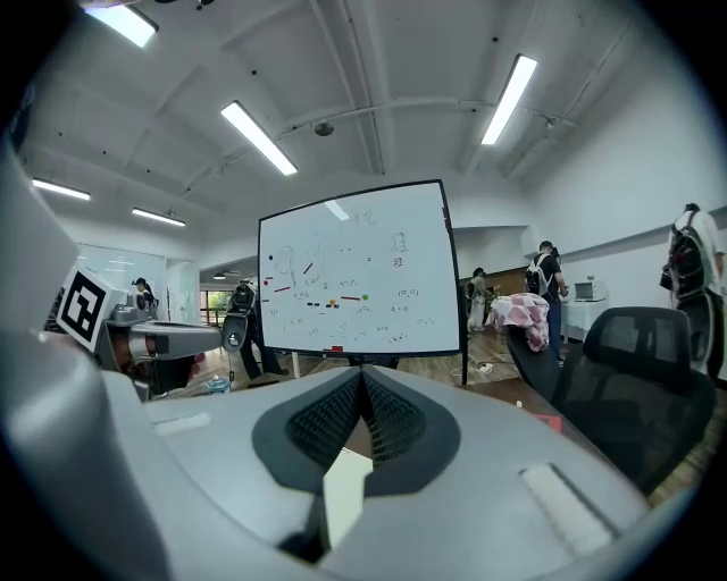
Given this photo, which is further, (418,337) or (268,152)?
(268,152)

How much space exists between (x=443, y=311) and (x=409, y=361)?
2.123 meters

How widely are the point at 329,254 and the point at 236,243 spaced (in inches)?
154.15

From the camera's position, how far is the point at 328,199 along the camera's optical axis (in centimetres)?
97.1

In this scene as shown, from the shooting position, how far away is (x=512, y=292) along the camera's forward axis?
3315 millimetres

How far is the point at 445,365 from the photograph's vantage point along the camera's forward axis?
2261mm

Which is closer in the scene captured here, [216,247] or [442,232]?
[442,232]

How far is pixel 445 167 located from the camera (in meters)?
2.822

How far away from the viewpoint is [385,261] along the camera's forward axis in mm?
872

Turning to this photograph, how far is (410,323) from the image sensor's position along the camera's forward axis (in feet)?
2.704

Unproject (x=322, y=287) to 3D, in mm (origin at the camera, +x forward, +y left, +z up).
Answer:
(951, 234, -21)

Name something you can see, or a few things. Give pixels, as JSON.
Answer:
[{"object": "board", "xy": [340, 487]}]

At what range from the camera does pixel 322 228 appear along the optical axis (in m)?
0.969

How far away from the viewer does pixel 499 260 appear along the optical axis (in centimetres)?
320.1

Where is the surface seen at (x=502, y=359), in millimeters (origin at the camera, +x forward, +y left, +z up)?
(2078, -2123, -1152)

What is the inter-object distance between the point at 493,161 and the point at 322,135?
10.825 feet

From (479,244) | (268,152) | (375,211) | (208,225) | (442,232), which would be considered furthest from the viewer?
(208,225)

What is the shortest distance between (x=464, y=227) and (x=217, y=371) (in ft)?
17.246
